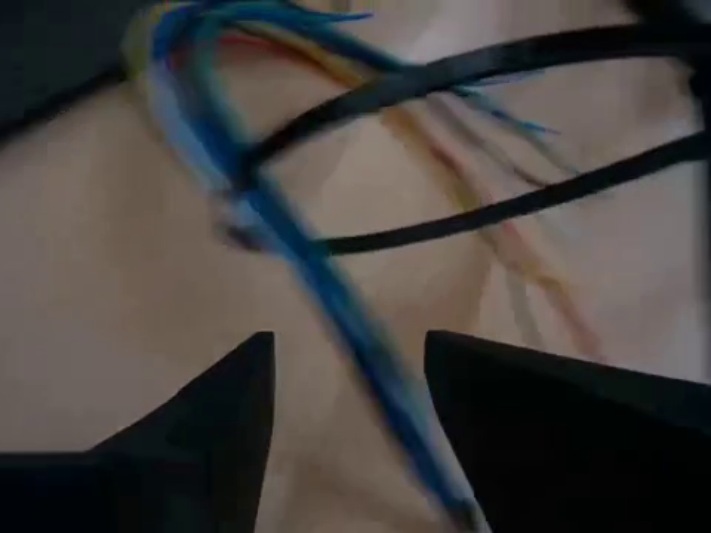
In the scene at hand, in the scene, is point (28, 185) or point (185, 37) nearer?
point (28, 185)

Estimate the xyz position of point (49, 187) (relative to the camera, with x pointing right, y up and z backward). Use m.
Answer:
(-0.091, 0.024, -0.134)

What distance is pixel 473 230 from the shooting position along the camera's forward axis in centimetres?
23.5

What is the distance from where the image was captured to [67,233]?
0.132 metres

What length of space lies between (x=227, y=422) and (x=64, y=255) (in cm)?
9.6

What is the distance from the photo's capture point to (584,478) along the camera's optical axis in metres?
0.066

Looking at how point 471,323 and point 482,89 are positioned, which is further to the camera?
point 482,89

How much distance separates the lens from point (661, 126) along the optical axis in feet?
1.451

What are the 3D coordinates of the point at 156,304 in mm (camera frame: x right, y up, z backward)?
(-59, -11, -138)

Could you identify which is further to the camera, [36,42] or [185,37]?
[185,37]

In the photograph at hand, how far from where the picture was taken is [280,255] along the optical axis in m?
0.169

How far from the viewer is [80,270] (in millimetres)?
130

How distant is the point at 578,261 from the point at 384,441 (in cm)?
17.3

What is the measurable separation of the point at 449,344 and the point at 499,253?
15.5 centimetres

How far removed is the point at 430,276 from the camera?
0.678 feet

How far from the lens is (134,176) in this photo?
15.0 cm

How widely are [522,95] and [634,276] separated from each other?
0.438ft

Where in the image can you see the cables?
[265,222]
